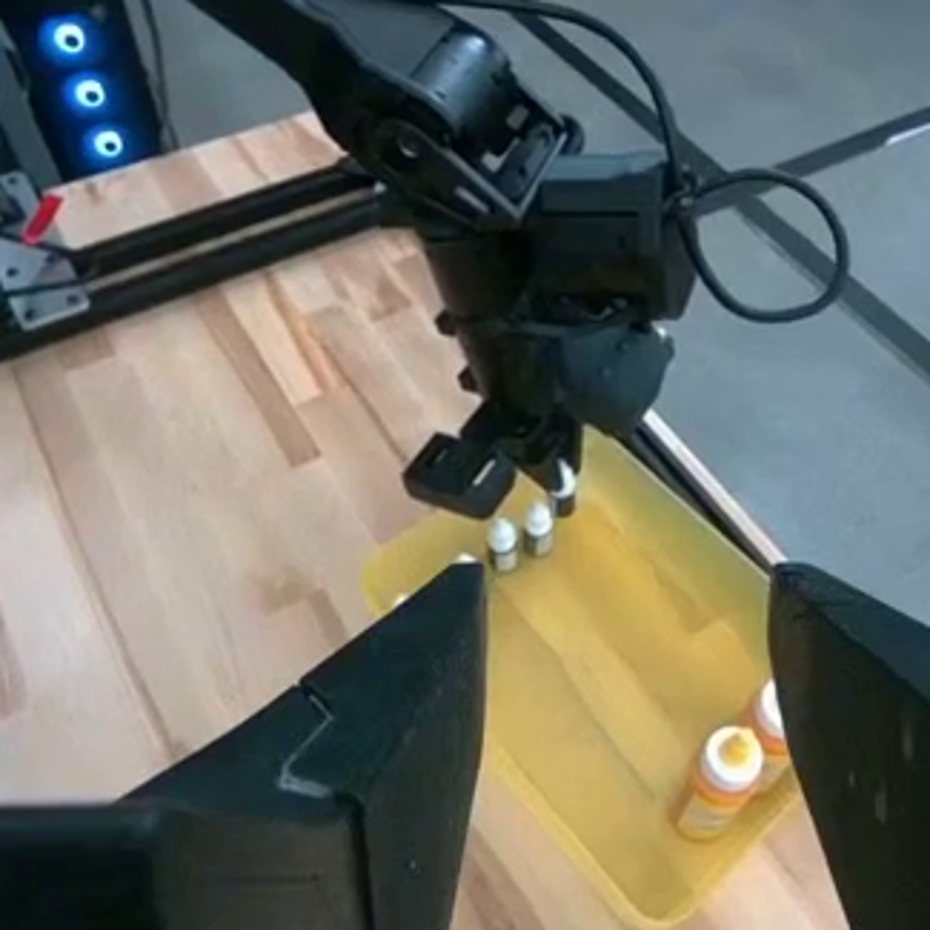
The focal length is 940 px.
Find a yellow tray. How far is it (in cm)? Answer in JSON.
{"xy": [630, 616], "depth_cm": 59.3}
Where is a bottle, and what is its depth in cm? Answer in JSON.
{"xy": [725, 776], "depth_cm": 44.0}
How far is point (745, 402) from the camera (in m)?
1.868
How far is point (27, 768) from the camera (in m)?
0.515
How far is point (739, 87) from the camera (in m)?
2.576
